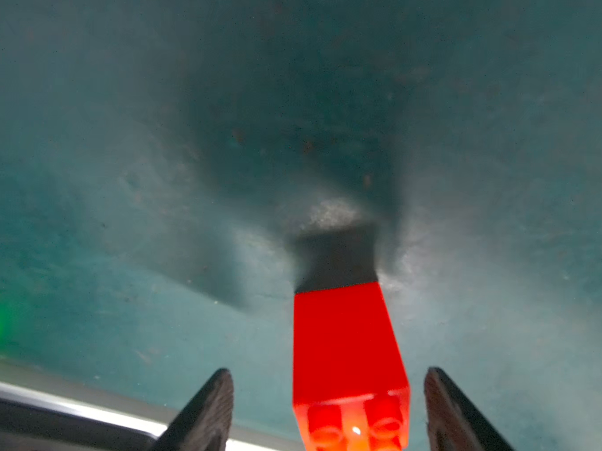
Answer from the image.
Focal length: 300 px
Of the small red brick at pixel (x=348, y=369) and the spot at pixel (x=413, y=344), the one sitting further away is the spot at pixel (x=413, y=344).
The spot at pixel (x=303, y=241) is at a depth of 9.8 cm.
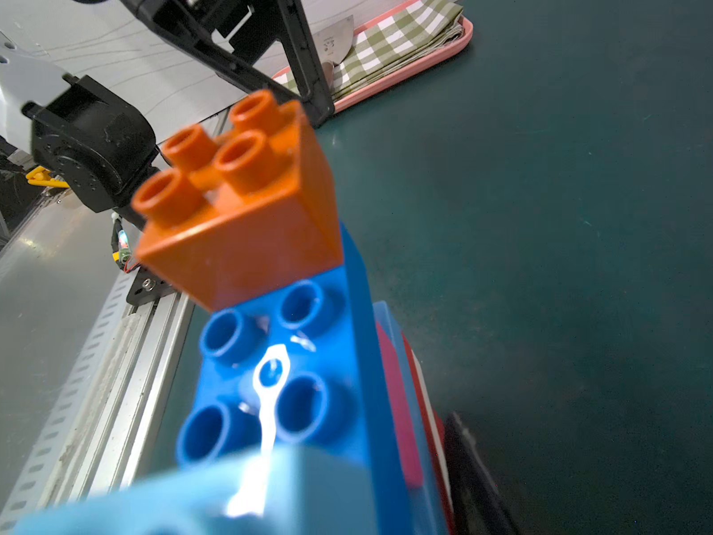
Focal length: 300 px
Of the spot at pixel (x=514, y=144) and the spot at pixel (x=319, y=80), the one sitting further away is the spot at pixel (x=514, y=144).
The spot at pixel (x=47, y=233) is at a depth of 60.1 cm.
